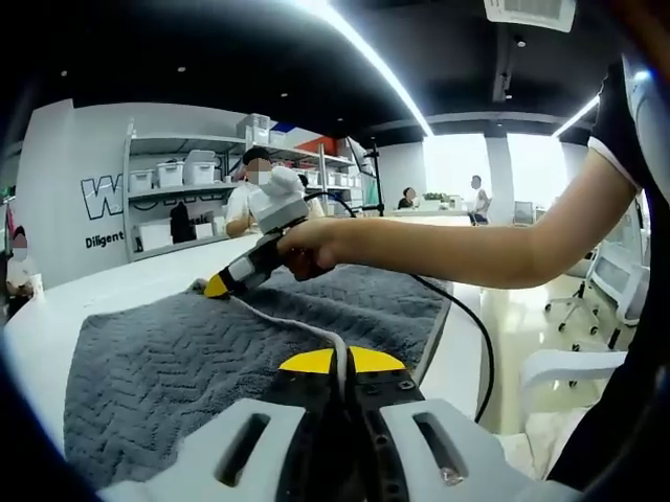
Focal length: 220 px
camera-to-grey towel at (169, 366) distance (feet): 0.4
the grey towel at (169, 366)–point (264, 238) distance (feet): 0.6
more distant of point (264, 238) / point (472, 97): point (472, 97)
